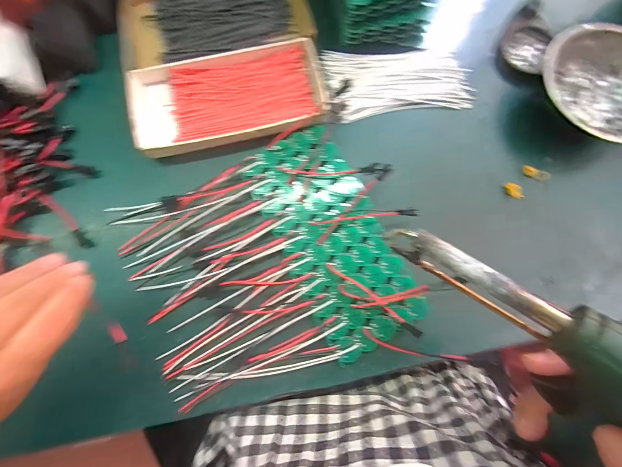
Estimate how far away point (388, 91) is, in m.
0.306
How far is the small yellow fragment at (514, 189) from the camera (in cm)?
29.2
